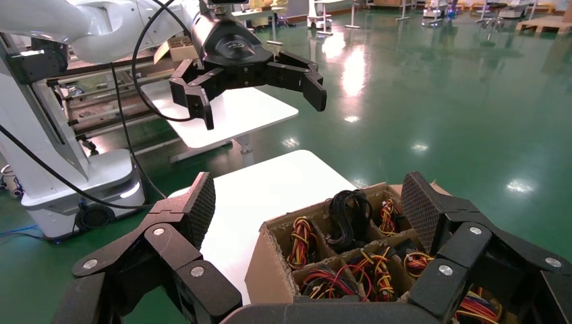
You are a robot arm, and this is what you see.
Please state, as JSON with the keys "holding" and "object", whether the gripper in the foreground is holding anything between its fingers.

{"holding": false, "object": null}

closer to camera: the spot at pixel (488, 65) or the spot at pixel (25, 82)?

The spot at pixel (25, 82).

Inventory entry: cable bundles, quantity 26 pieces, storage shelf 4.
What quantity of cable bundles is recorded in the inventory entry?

The recorded quantity is 26 pieces.

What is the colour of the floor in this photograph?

Glossy green.

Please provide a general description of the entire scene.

The photograph shows a spacious indoor work area with a glossy floor, seen from behind a pair of dark gripper fingers. A cardboard box divided into compartments and filled with bundled cables stands before the gripper, beside a white tabletop. A white robotic arm with a black gripper extends over another white table, and further furniture is visible in the background.

